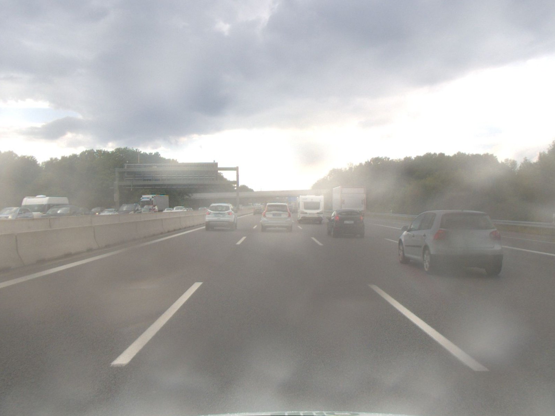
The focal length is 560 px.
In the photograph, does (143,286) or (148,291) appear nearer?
(148,291)

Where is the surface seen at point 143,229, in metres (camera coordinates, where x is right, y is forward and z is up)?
(-6.51, 27.25, -1.01)

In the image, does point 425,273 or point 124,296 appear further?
point 425,273

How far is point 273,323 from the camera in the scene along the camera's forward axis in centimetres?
735

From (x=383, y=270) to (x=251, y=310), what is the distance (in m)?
6.42

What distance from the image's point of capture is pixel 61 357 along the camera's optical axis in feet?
18.6

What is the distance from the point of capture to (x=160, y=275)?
12.8 m

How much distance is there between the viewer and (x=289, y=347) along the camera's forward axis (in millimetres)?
6253

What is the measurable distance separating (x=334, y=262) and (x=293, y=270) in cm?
221

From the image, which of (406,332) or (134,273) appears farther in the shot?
(134,273)

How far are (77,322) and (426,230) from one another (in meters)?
9.39

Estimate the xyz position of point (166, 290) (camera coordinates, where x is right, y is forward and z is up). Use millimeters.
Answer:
(-2001, 10171, -1419)

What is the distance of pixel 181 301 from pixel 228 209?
972 inches

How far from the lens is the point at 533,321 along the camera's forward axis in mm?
7582

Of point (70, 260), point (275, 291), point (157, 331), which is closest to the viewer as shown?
point (157, 331)

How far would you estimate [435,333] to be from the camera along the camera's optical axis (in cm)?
691

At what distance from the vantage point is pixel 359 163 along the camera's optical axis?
54021mm

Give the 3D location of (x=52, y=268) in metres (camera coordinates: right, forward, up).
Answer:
(-5.46, 13.70, -1.40)

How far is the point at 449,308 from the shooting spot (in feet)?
28.3

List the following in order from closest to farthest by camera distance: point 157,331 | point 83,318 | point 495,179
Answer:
point 157,331 → point 83,318 → point 495,179

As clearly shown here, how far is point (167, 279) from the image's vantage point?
1203 cm

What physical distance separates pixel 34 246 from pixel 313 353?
11.4 metres

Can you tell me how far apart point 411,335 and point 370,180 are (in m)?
48.0
